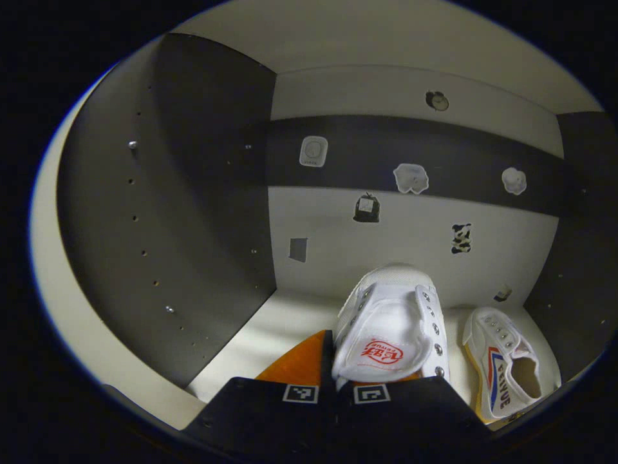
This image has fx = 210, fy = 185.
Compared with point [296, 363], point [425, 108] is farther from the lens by 3.8 in.
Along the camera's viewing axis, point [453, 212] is 8.8 in out.
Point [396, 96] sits 7.7 in from the camera.
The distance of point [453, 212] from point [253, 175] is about 10.9 in.
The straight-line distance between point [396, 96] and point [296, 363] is 12.7 in.
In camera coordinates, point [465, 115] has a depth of 6.6 in.
